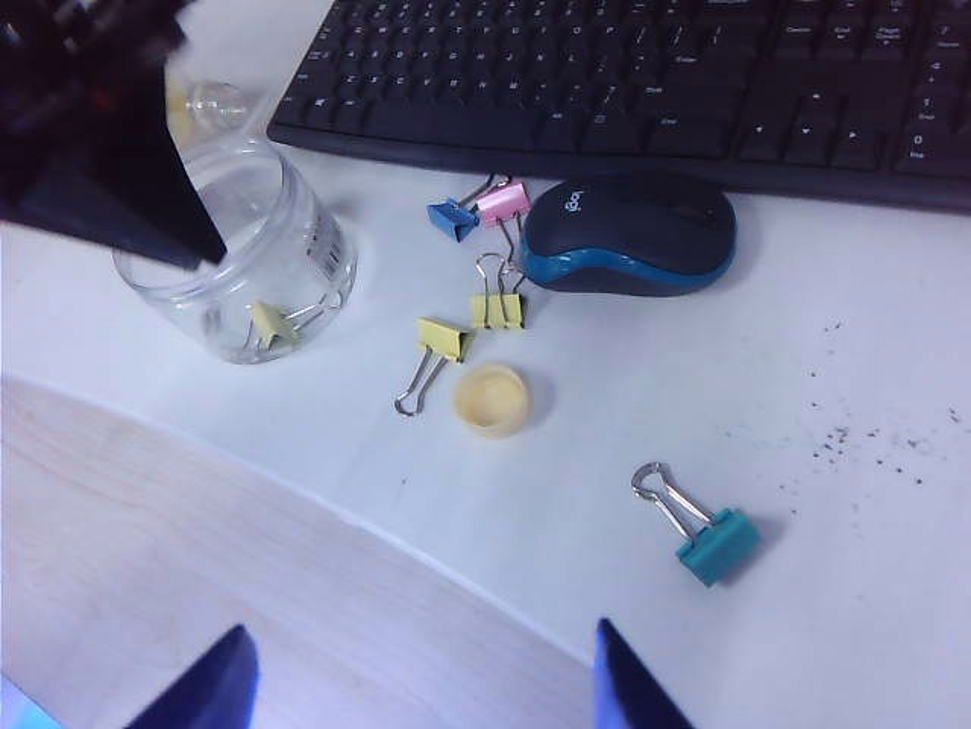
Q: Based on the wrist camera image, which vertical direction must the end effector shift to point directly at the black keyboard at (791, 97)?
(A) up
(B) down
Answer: A
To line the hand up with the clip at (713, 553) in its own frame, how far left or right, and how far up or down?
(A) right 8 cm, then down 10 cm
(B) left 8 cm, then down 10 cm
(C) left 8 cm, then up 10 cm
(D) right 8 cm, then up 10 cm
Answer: A
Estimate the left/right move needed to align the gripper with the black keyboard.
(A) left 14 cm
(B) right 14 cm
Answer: B
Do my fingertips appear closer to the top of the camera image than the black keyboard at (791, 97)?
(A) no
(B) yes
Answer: A
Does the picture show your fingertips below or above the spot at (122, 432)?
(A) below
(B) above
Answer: A
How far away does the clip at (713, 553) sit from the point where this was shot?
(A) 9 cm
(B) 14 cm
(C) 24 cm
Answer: C
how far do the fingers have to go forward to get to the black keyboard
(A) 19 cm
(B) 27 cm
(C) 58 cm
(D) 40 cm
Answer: B
